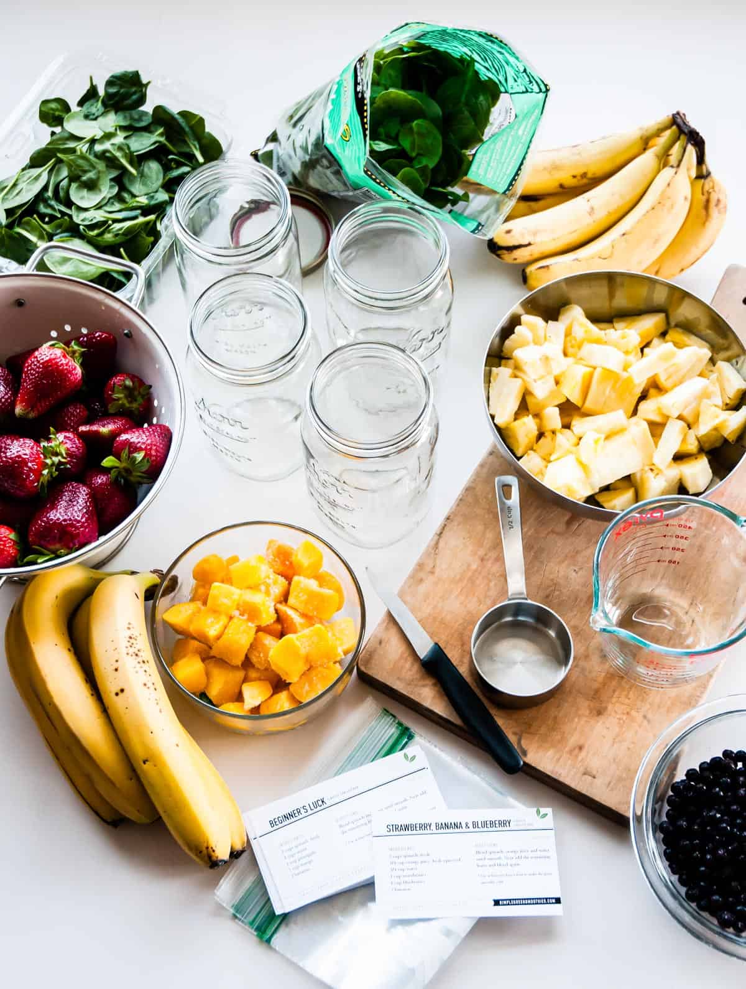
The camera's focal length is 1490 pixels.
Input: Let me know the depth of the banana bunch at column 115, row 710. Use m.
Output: It's about 0.90 m away.
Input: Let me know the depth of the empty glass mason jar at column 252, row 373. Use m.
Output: It's about 0.95 m away.
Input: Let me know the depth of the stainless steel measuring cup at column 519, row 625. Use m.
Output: It's about 1.01 m away.
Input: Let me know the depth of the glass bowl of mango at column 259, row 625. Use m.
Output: It's about 0.95 m away.
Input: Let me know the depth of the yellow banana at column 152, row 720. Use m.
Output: It's about 0.90 m away.
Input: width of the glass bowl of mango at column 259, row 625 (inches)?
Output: Approximately 5 in.
